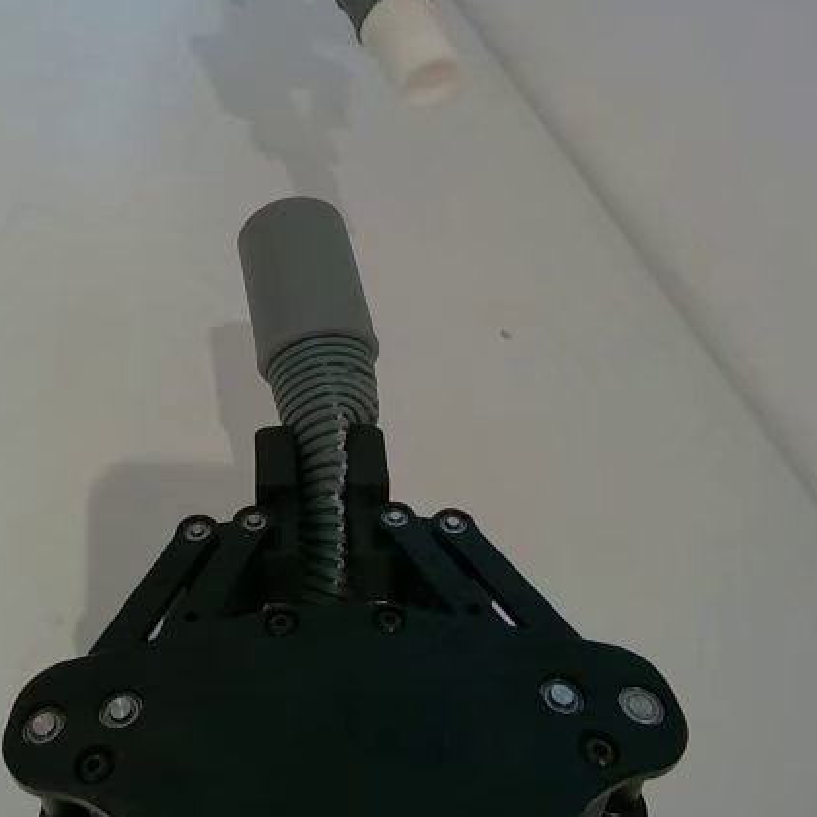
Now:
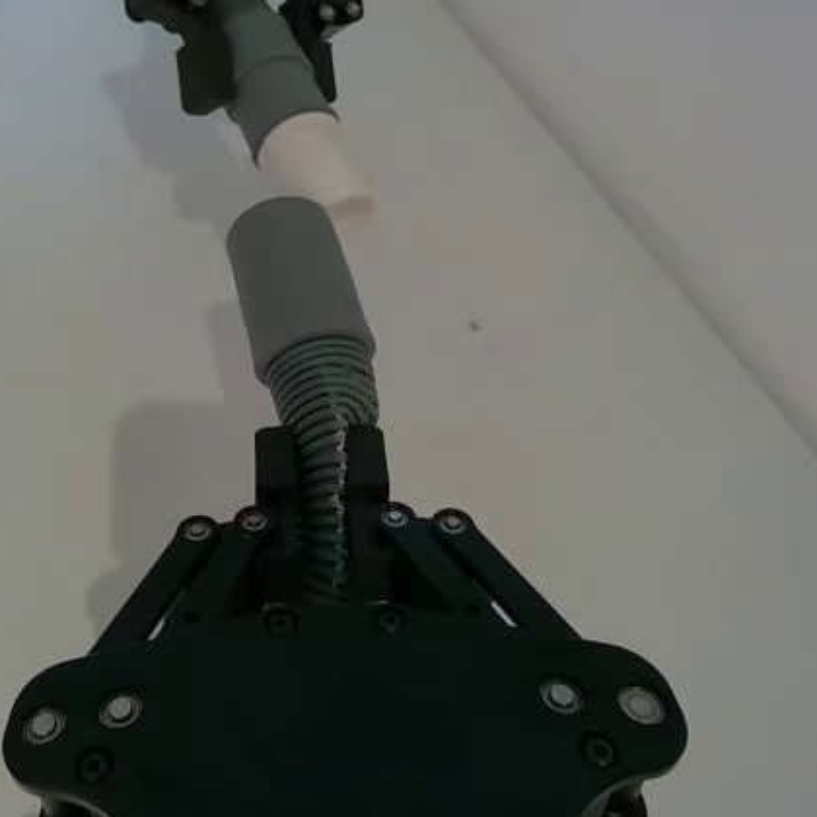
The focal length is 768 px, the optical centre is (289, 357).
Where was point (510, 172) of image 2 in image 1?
[552, 212]
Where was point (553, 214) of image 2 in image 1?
[588, 254]
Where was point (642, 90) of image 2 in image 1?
[680, 152]
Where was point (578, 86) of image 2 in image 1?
[621, 145]
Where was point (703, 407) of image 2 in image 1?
[713, 441]
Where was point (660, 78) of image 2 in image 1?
[697, 142]
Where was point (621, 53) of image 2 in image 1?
[664, 117]
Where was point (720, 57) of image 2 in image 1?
[754, 127]
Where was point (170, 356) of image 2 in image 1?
[239, 316]
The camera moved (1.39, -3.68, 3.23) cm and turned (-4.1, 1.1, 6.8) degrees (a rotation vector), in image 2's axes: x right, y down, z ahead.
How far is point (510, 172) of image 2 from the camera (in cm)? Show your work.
Match in image 1: (552, 212)
Lens distortion: small
Without the rotation = (552, 212) rotated by (4.1, -1.1, -6.8) degrees = (518, 126)
Shift in y = 126 − 172 = -46 px
Pixels from centre = 126 − 357 = -231 px
Depth = (focal length × move down − pixels from centre × move ahead) ÷ shift = (768 × (-3.68) − (-231) × 3.23) ÷ (-46) = (-2826.24 − (-746.13)) ÷ (-46) = -2080.11 ÷ (-46) = 45.2 cm
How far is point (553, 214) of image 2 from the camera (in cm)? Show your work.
Match in image 1: (588, 254)
Lens distortion: small
Without the rotation = (588, 254) rotated by (4.1, -1.1, -6.8) degrees = (558, 164)
Shift in y = 164 − 214 = -50 px
Pixels from centre = 164 − 357 = -193 px
Depth = (focal length × move down − pixels from centre × move ahead) ÷ shift = (768 × (-3.68) − (-193) × 3.23) ÷ (-50) = (-2826.24 − (-623.39)) ÷ (-50) = -2202.85 ÷ (-50) = 44.1 cm
